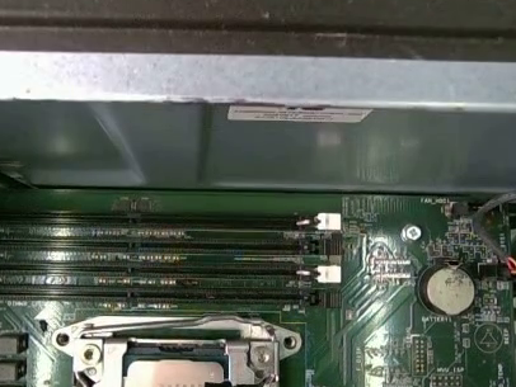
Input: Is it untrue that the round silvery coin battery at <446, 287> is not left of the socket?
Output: no
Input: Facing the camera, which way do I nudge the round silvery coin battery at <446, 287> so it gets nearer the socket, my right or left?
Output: right
